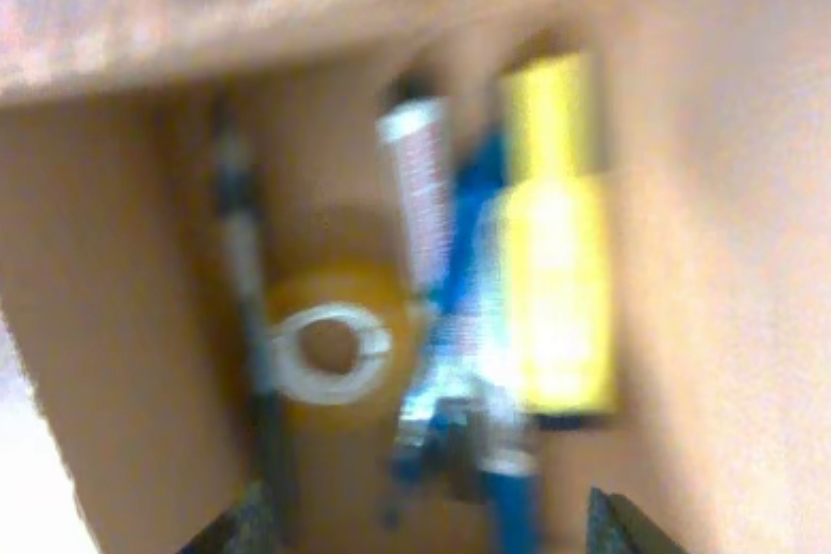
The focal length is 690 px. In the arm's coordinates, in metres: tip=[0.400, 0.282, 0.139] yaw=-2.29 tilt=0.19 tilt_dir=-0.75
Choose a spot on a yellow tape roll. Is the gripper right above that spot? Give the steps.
Yellow tape roll: pixel (350, 295)
Spot straight below the gripper: (436, 284)
Gap right in the image ≈ -0.028 m
Gap up in the image ≈ -0.003 m
Image right, in the arm's axes = (cos(yaw), sin(yaw)) = (cos(-2.29), sin(-2.29)) = (-0.659, -0.752)
Image up, in the arm's axes = (-sin(yaw), cos(yaw)) = (0.752, -0.659)
Move = gap right × image right + gap up × image up = -0.028 × (-0.659, -0.752) + (-0.003) × (0.752, -0.659) = (0.016, 0.023) m
Goal = tip + move = (0.400, 0.282) + (0.016, 0.023) = (0.416, 0.305) m
Length of the move = √(0.016² + 0.023²) = 0.028 m
Lined up (within 0.02 m)? 0.028 ≥ 0.02, so no
